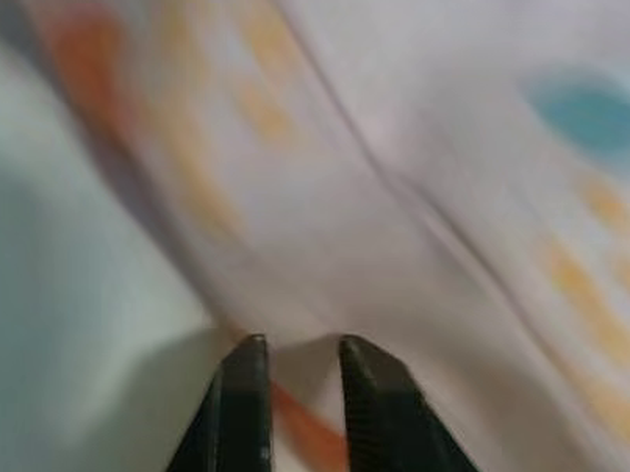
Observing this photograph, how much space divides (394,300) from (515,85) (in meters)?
0.046

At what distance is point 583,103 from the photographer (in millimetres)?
117

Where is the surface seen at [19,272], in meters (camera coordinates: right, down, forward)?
(-0.059, 0.007, 0.121)

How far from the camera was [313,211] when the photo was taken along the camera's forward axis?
0.335 ft

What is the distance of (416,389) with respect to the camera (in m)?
0.084

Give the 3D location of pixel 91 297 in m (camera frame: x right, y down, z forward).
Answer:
(-0.043, 0.012, 0.119)

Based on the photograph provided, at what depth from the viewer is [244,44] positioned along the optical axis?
0.111 metres

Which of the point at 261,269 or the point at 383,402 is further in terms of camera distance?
the point at 261,269

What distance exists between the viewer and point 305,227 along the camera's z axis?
0.102 metres

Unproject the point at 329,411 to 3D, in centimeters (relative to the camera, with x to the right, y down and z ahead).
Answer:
(0.3, 3.1, 11.2)

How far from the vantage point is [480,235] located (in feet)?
0.321

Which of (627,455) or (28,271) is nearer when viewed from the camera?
(627,455)

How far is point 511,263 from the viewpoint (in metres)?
0.097

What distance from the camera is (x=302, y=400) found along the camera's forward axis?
0.112m

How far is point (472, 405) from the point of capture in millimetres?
102

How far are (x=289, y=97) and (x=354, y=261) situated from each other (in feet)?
0.100

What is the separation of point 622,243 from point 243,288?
62 millimetres

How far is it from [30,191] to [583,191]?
0.107 m

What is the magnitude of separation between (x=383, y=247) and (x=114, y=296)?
0.176ft

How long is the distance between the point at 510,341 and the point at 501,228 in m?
0.017
